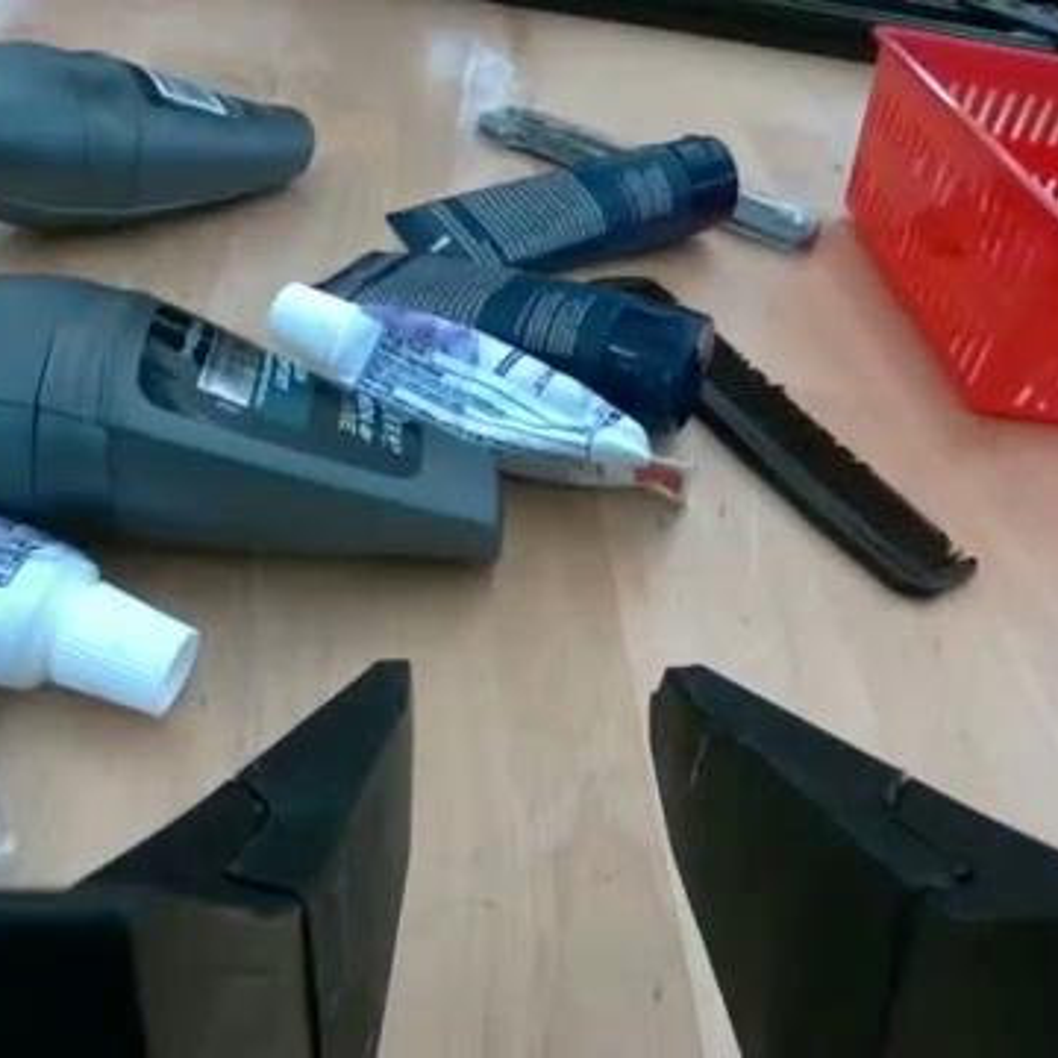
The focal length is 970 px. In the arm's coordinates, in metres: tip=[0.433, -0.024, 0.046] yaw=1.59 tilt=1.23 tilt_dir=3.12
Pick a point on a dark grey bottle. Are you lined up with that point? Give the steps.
Dark grey bottle: pixel (57, 136)
Where the gripper would land if it went straight down: (471, 914)
Gap right in the image ~ -0.105 m
Gap up in the image ~ 0.166 m
Image right, in the arm's axes = (cos(yaw), sin(yaw)) = (cos(1.59), sin(1.59)) = (-0.019, 1.000)
Image up, in the arm's axes = (-sin(yaw), cos(yaw)) = (-1.000, -0.019)
Move = gap right * image right + gap up * image up = -0.105 * (-0.019, 1.000) + 0.166 * (-1.000, -0.019) = (-0.164, -0.108) m
Goal = tip + move = (0.433, -0.024) + (-0.164, -0.108) = (0.269, -0.132) m
Length of the move = sqrt((-0.164)**2 + (-0.108)**2) = 0.196 m
Lined up (within 0.02 m)? 0.196 >= 0.02, so no
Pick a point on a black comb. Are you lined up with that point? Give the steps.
Black comb: pixel (847, 501)
Where the gripper would land if it went straight down: (471, 914)
Gap right in the image ~ 0.086 m
Gap up in the image ~ 0.099 m
Image right, in the arm's axes = (cos(yaw), sin(yaw)) = (cos(1.59), sin(1.59)) = (-0.019, 1.000)
Image up, in the arm's axes = (-sin(yaw), cos(yaw)) = (-1.000, -0.019)
Move = gap right * image right + gap up * image up = 0.086 * (-0.019, 1.000) + 0.099 * (-1.000, -0.019) = (-0.101, 0.084) m
Goal = tip + move = (0.433, -0.024) + (-0.101, 0.084) = (0.332, 0.060) m
Length of the move = sqrt((-0.101)**2 + 0.084**2) = 0.131 m
Lined up (within 0.02 m)? 0.131 >= 0.02, so no
